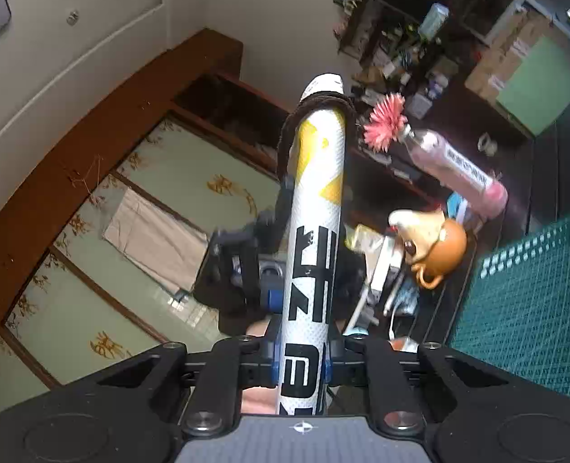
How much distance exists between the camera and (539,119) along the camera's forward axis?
1202 mm

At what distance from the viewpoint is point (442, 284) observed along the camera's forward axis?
1.705ft

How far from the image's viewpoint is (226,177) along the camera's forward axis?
7.422 feet

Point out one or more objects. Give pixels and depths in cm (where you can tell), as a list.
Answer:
- orange figurine (432, 245): 49.7 cm
- dark band (304, 106)
- pink bottle (458, 168): 45.8 cm
- shopping bag (315, 217): 10.8 cm

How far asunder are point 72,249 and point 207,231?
898 millimetres

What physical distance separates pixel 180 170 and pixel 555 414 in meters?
2.34

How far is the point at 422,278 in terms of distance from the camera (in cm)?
52.4

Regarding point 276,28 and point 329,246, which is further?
point 276,28

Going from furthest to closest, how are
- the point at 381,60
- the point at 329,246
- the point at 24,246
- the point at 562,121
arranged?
the point at 381,60 → the point at 24,246 → the point at 562,121 → the point at 329,246

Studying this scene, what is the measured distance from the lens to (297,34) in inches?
91.28

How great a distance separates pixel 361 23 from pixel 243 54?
122.7cm

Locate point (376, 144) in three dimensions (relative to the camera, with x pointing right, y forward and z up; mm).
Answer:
(139, 490, 134)

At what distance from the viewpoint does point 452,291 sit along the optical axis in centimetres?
47.3

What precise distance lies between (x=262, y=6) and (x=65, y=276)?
243.5 cm

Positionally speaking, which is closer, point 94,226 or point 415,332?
point 415,332

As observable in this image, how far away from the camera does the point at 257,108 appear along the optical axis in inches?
106.93

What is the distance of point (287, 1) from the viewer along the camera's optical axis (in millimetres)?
2107

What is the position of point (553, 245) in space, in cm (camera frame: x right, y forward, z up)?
(30.2, 28.9, -1.3)
